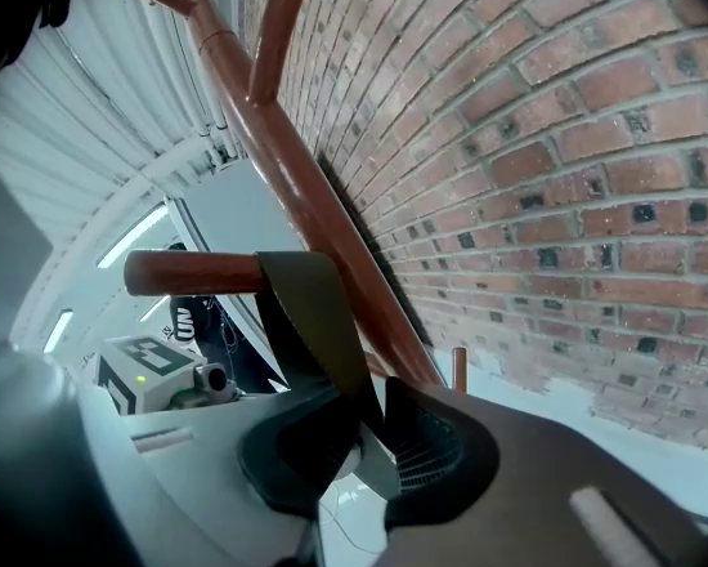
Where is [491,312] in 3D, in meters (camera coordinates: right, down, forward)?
(0.376, 0.079, 0.463)

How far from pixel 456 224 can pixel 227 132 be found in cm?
214.9

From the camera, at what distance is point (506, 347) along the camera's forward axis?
471 millimetres

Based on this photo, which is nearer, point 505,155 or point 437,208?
point 505,155

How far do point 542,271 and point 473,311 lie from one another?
274 millimetres

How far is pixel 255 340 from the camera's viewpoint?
0.643m

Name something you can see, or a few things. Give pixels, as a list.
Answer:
- rack [310,183]

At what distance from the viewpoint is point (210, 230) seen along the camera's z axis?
0.579 meters

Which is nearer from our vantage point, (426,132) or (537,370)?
(426,132)

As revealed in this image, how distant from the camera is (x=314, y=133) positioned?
693 mm

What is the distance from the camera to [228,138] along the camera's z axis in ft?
4.959

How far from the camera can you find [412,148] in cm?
38.5

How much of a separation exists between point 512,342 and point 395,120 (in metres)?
0.649

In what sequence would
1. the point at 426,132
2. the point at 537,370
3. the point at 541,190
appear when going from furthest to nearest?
the point at 537,370 > the point at 426,132 > the point at 541,190

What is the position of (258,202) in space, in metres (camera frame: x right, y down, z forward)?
(-0.329, -0.273, 0.623)

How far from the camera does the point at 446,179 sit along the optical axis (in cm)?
36.3

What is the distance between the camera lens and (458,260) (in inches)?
18.52

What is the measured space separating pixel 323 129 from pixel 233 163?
2.054m
